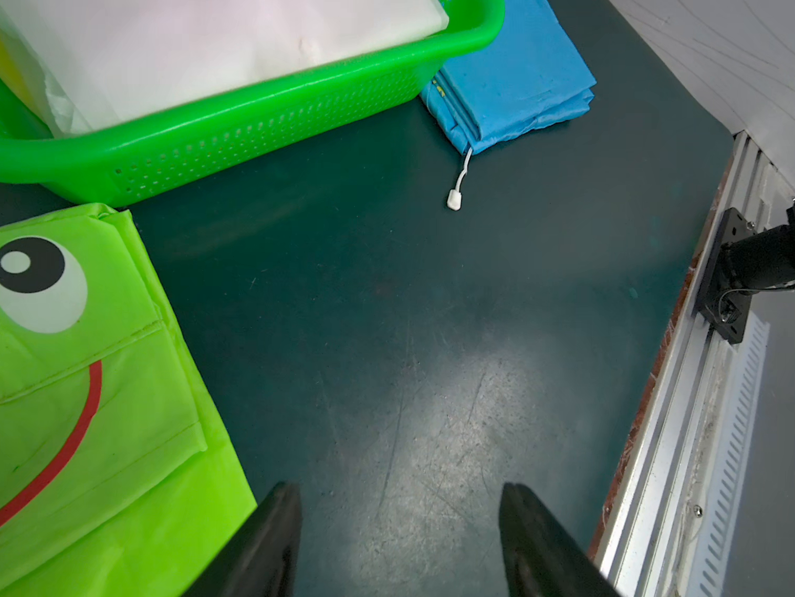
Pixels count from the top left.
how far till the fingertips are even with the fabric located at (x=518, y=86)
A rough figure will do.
The axial distance from the jaws to the fabric located at (x=518, y=86) is 14 inches.
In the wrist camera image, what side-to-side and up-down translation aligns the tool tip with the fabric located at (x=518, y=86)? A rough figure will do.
Aiming the tool tip at the fabric located at (x=518, y=86) without moving forward requires 5 inches right and 5 inches up.
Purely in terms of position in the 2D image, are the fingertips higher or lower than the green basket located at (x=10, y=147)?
The fingertips are lower in the 2D image.
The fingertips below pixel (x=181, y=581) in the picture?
No.
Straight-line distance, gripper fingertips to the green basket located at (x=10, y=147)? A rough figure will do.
Right now, the green basket is 8 inches from the gripper tips.
